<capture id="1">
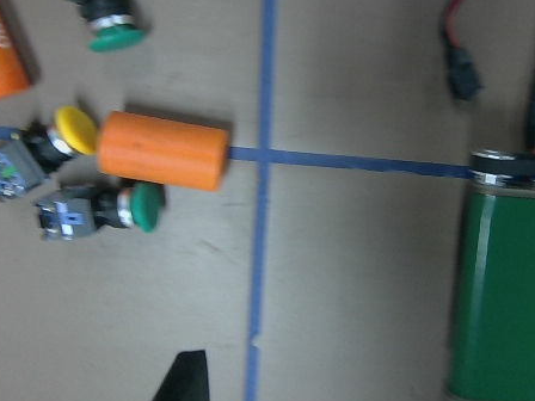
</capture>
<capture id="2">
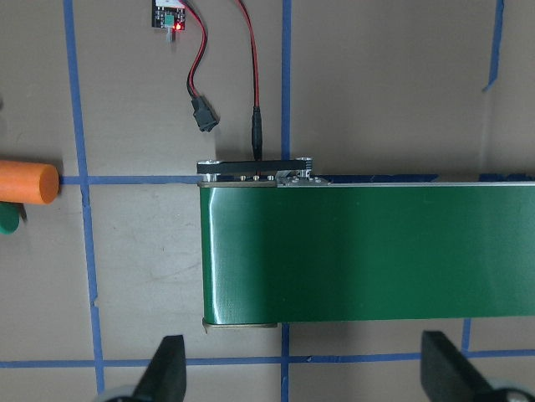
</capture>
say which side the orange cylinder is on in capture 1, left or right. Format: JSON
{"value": "left"}
